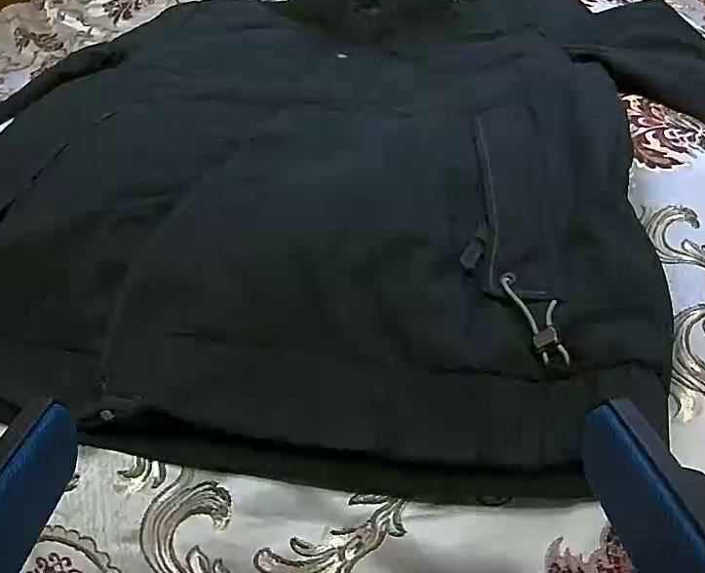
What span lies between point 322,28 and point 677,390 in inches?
23.91

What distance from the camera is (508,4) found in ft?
2.001

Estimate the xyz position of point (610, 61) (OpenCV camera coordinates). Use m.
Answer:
(0.224, -0.187, 0.455)

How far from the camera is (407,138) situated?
0.362 metres

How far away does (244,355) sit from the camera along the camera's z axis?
0.258 m

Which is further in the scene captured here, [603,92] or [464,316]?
[603,92]

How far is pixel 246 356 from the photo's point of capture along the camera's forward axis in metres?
0.258

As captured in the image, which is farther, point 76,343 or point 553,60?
point 553,60

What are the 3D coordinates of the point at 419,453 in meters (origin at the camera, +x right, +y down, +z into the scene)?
(0.027, 0.066, 0.229)

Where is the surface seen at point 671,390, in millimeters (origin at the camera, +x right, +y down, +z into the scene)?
(143, 49, 241)

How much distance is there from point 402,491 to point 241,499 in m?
0.077

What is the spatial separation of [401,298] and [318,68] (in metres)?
0.405

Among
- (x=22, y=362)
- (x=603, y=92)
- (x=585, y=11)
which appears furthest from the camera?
(x=585, y=11)

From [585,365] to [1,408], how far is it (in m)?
0.299

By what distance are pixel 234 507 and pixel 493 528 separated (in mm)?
120

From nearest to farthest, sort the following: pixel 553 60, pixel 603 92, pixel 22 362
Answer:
pixel 22 362 → pixel 603 92 → pixel 553 60

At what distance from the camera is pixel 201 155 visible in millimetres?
405

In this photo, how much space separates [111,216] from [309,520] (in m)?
0.212

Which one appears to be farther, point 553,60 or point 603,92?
point 553,60

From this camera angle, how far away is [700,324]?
266mm

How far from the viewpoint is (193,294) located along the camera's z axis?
0.927 ft

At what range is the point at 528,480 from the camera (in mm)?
225

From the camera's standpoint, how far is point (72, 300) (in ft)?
1.025
